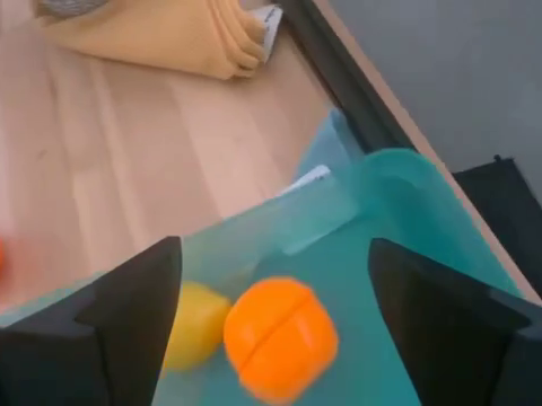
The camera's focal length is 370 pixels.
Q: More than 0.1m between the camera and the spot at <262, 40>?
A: Yes.
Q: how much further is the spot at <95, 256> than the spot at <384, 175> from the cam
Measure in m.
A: About 0.058m.
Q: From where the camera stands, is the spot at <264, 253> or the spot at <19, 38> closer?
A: The spot at <264, 253>.
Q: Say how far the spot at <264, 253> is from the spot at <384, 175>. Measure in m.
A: About 0.081m.
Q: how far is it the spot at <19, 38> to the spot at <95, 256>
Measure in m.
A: About 0.234m.
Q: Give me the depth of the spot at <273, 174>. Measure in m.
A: About 0.246m.
